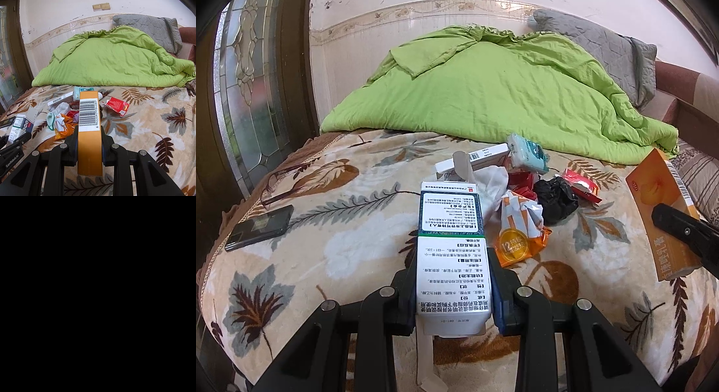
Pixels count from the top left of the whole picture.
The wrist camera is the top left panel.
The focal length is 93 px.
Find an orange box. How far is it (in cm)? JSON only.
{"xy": [89, 143], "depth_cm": 8.5}
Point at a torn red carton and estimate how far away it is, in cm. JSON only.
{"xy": [117, 107], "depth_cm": 31.5}
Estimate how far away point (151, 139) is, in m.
0.185
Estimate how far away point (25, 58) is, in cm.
89.4
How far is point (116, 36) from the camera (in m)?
0.581
